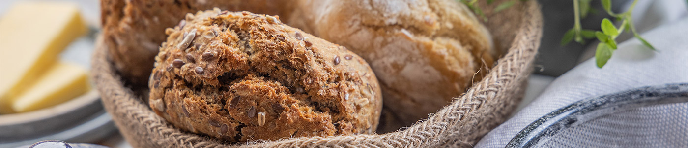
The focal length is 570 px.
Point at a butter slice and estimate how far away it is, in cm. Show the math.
Location: (53, 88)
Endpoints: (12, 108), (85, 72)
Apparent span = sqrt((85 - 12)^2 + (108 - 72)^2) = 81 px
True span: about 5.3 cm
Distance from the camera = focal length * true span / apparent span = 570 * 5.3 / 81 = 37.3 cm
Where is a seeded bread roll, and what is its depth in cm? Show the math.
Location: (260, 81)
Endpoints: (157, 66), (380, 97)
Apparent span = sqrt((380 - 157)^2 + (97 - 66)^2) = 225 px
True span: about 8.8 cm
Distance from the camera = focal length * true span / apparent span = 570 * 8.8 / 225 = 22.3 cm
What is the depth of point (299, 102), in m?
0.22
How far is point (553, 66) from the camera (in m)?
0.35
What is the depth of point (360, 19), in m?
0.25
